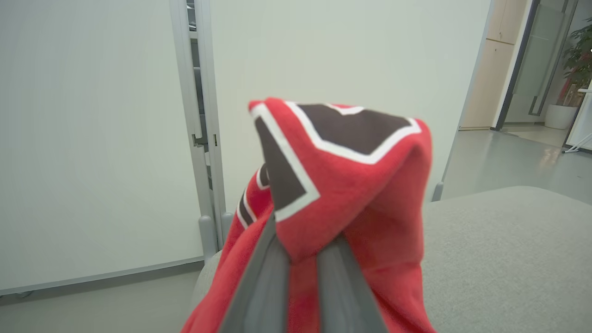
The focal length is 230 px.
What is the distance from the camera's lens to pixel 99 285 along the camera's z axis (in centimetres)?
71.4

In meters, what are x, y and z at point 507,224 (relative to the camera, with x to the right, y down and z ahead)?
(0.484, 0.133, 0.500)

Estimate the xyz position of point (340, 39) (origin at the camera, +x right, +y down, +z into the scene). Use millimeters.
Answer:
(131, -370, 656)

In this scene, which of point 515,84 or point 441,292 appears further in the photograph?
point 515,84

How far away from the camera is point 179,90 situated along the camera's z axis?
58.5 cm

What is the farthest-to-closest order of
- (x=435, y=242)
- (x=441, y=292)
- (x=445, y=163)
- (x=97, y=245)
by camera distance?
(x=445, y=163) → (x=97, y=245) → (x=435, y=242) → (x=441, y=292)

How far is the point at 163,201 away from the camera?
2.220 feet

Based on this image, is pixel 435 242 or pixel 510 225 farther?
pixel 510 225

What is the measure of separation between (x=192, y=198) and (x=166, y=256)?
235mm

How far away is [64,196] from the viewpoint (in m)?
0.583

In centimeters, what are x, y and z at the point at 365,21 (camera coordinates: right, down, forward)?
(20.7, -42.4, 65.9)

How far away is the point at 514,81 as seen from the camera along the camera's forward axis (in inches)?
115.28

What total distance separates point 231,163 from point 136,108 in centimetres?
28.2

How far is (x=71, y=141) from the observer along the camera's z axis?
546 mm

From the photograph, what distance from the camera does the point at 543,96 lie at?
129.37 inches

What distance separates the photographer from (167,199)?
67.7cm

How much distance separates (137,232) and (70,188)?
0.211m

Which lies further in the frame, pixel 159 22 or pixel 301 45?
pixel 301 45

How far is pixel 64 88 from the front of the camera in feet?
1.649

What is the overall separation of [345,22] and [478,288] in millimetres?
689

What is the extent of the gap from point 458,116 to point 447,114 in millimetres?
55

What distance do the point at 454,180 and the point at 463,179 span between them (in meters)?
0.093

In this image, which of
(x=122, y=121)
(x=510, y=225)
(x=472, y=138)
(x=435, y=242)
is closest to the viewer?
(x=435, y=242)
